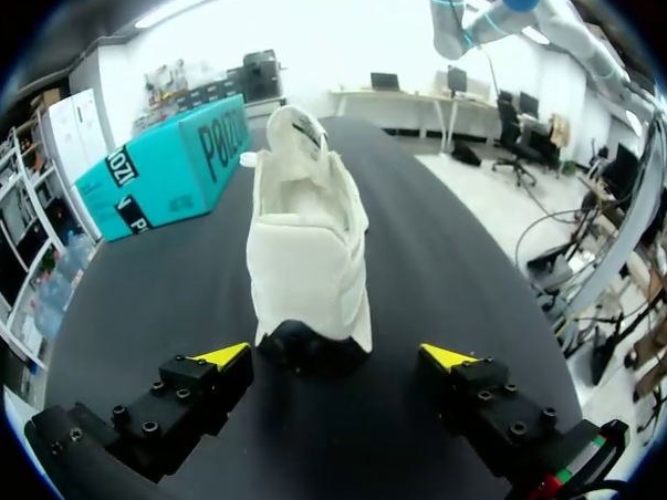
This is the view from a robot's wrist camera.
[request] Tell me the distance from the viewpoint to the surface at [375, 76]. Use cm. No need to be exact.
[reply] 219 cm
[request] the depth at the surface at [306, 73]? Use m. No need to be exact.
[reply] 2.27 m
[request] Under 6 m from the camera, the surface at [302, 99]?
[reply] Yes
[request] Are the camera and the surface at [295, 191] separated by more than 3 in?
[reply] Yes
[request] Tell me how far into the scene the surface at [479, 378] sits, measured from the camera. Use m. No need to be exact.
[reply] 0.06 m
